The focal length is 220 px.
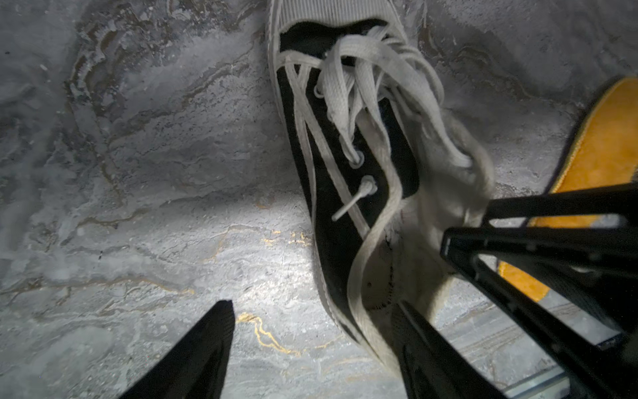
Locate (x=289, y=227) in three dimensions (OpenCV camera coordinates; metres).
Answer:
(-0.019, 0.029, 0.176)

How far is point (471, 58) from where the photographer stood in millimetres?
190

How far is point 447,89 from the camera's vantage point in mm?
189

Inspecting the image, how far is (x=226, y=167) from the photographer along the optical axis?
0.535 feet

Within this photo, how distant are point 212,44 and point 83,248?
0.16 m

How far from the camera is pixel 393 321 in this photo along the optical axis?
97 millimetres

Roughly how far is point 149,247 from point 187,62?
124mm

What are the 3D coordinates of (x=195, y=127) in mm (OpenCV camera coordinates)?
(-83, -40, 157)

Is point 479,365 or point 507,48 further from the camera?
point 479,365

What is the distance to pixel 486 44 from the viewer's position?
0.626 feet

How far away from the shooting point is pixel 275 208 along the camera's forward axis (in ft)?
0.57

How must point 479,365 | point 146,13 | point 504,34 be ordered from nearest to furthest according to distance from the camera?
point 146,13 < point 504,34 < point 479,365

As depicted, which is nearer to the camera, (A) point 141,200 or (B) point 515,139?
(A) point 141,200

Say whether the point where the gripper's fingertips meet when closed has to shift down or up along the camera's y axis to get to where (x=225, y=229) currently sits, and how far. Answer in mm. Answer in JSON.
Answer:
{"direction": "up", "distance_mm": 22}

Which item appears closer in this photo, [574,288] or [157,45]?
[574,288]

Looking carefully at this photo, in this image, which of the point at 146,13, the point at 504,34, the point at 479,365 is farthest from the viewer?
the point at 479,365

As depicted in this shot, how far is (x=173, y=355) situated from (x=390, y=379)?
217 mm

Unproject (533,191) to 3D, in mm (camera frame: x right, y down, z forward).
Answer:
(213, 2, 215)

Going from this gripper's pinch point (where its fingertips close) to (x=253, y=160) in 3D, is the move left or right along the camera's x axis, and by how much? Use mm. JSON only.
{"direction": "left", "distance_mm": 45}

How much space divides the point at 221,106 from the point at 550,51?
0.29 meters

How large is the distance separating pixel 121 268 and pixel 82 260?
0.079 feet

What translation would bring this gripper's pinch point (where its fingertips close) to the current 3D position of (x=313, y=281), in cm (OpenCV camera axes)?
(0.0, 2.1, 8.9)

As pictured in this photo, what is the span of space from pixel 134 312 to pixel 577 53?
0.43 meters

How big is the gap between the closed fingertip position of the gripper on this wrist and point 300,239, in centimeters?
8.5

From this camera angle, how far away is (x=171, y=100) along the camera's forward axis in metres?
0.15

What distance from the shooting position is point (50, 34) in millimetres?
137

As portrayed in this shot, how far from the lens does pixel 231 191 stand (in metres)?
0.17
